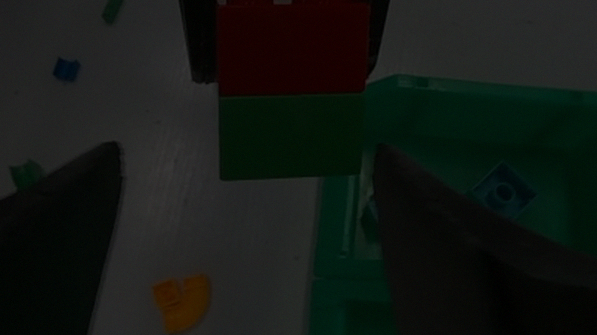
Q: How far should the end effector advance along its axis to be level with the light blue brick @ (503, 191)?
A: 0.111m
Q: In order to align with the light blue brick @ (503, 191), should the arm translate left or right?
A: right
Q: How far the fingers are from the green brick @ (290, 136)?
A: 0.026m
